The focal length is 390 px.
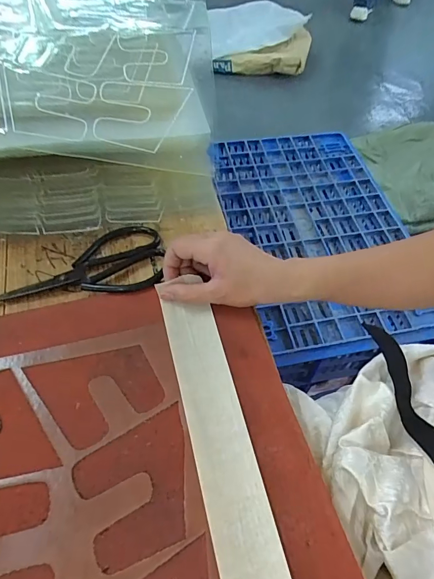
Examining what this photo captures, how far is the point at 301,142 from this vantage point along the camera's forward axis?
1.042 meters

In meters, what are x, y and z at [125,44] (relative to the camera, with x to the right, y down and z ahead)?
(-0.107, -0.288, 0.478)

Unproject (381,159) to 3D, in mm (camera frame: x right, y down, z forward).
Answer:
(654, -513, 1546)

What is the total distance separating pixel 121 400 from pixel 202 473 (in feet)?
0.316

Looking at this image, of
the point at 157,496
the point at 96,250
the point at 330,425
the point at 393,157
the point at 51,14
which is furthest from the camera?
the point at 393,157

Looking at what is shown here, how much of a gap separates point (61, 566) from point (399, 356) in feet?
1.247

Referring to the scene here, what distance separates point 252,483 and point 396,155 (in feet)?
5.213

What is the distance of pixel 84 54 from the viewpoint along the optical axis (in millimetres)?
461

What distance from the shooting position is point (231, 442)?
327 mm

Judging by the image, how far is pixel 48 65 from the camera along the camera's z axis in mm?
442

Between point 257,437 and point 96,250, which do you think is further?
point 96,250

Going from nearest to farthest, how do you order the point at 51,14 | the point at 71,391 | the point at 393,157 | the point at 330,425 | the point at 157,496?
the point at 157,496 < the point at 71,391 < the point at 330,425 < the point at 51,14 < the point at 393,157

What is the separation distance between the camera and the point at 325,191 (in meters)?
0.951

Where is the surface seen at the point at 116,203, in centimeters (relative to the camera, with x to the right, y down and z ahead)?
(-12.4, -10.5, 49.3)

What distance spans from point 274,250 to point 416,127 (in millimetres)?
1184

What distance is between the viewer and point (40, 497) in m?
0.300

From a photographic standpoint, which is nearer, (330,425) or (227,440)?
(227,440)

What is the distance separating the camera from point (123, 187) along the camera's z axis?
0.499 meters

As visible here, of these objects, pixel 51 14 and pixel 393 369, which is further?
pixel 51 14

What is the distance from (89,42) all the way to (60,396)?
0.397 metres

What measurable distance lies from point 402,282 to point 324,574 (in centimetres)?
27.2

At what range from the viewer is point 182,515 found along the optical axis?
0.296 metres

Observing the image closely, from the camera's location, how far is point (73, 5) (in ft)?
1.681
